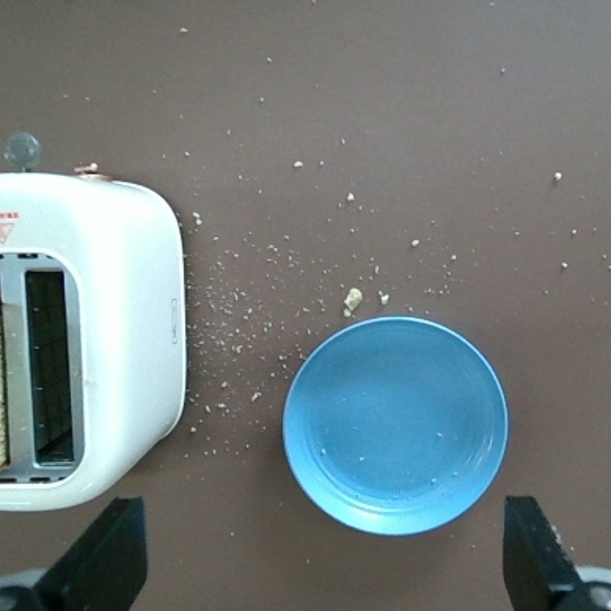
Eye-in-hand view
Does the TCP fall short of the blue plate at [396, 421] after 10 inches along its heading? Yes
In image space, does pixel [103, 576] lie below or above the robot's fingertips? Below
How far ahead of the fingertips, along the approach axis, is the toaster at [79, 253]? 8.7 inches
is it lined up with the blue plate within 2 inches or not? No
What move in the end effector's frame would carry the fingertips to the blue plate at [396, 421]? Right by 1.5 inches, down by 3.9 inches and forward by 15.0 inches
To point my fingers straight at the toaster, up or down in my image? Up
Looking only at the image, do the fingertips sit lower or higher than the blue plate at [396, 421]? Lower
